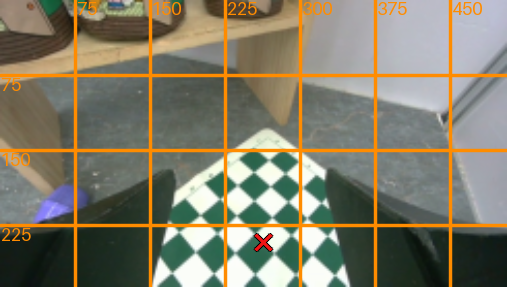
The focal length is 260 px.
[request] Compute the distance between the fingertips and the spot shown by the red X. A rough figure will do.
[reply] 24 cm
